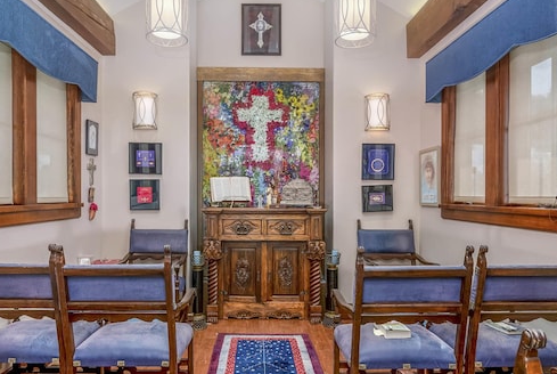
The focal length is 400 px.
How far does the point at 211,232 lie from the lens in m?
4.13

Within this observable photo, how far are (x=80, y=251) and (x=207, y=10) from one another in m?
3.19

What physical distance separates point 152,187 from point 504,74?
11.2 feet

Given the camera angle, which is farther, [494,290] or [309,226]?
[309,226]

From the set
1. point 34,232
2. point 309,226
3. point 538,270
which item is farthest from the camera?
point 309,226

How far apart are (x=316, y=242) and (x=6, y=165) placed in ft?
9.13

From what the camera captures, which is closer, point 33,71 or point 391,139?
point 33,71

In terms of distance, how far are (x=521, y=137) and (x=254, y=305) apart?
284cm

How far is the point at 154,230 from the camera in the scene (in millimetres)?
4187

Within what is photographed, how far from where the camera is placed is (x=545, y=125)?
2.63 m

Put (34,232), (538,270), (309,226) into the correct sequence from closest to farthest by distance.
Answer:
(538,270)
(34,232)
(309,226)

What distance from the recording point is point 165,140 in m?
4.39

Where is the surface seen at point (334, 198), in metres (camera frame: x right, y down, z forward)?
(0.62, 0.14, 4.48)

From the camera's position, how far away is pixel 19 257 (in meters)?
2.71

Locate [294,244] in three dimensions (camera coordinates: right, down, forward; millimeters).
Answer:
(166, 615, 4263)

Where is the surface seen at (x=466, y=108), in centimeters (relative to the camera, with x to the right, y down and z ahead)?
(166, -69, 365)

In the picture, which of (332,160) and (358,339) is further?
(332,160)

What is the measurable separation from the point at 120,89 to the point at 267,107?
1677 millimetres

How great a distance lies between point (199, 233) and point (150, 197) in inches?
33.1

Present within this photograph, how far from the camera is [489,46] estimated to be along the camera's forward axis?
2964 mm

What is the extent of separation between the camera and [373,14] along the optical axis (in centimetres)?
322

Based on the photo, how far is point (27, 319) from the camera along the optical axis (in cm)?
259

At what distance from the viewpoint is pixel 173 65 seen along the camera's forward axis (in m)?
4.41
